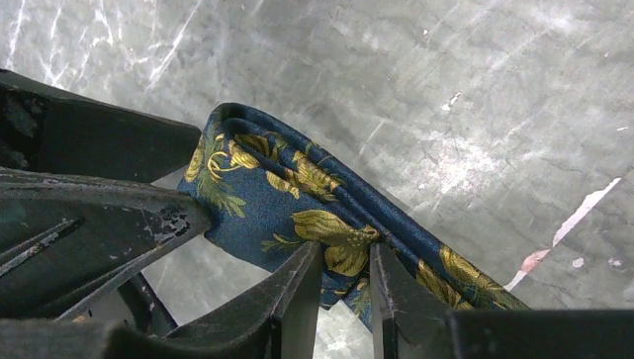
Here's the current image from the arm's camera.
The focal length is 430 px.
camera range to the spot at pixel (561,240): 11 centimetres
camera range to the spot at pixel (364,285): 15 centimetres
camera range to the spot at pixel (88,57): 28 centimetres
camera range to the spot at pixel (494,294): 12 centimetres
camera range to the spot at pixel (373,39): 14 centimetres
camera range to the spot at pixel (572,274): 11 centimetres
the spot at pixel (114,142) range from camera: 19 centimetres
